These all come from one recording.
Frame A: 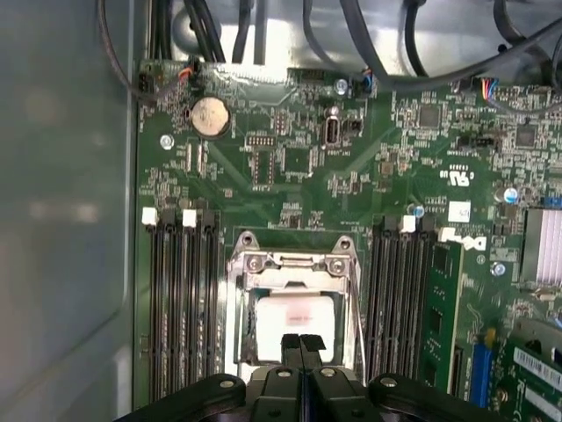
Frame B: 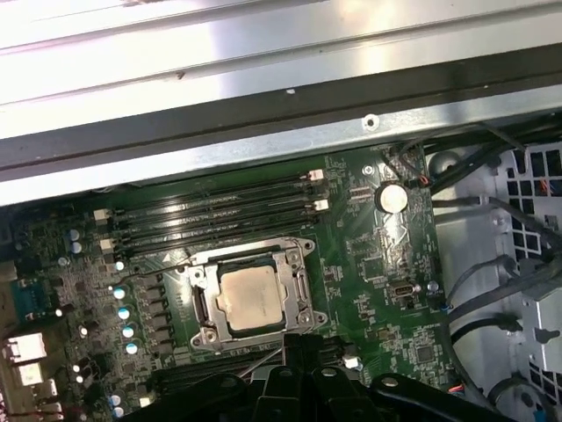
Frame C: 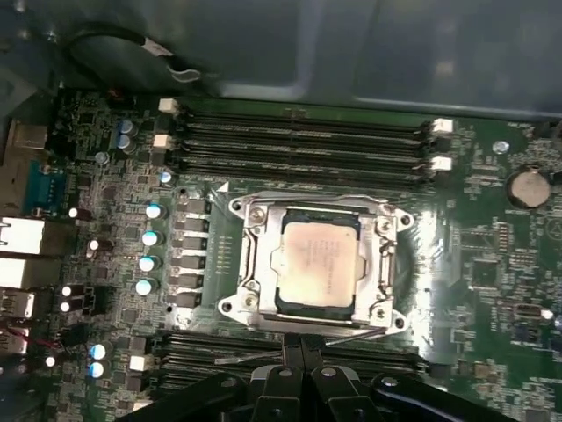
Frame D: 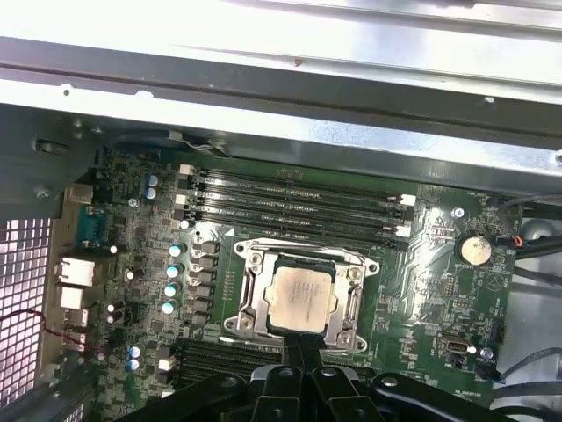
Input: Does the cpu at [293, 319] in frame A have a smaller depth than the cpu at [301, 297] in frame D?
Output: yes
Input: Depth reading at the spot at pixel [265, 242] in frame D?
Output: 25.0 centimetres
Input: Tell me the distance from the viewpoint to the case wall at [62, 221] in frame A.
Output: 13.0 centimetres
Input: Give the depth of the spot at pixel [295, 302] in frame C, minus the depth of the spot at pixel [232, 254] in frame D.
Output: -6.7 centimetres
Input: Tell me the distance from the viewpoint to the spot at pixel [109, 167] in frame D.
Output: 25.6 centimetres
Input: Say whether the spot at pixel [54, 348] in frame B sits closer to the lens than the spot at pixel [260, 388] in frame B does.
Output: no
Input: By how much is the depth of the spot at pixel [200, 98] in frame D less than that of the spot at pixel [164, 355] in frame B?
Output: 16.3 centimetres
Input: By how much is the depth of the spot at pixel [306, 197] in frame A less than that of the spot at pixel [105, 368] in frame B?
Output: 5.9 centimetres
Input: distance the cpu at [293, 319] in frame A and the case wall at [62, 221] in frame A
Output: 12.4 centimetres
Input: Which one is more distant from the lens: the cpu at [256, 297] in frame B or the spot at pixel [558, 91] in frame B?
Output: the cpu at [256, 297] in frame B
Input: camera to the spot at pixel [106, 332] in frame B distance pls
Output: 25.8 centimetres
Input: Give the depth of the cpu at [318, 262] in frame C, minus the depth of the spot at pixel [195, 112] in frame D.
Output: 8.9 centimetres
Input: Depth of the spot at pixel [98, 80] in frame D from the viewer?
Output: 9.9 centimetres
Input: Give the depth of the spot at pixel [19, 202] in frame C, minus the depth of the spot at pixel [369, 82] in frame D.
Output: 9.2 centimetres
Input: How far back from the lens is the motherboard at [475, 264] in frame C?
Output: 19.3 centimetres
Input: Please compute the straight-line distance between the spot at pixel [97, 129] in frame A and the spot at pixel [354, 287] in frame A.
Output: 15.6 centimetres
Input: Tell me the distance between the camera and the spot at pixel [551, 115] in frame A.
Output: 20.2 centimetres
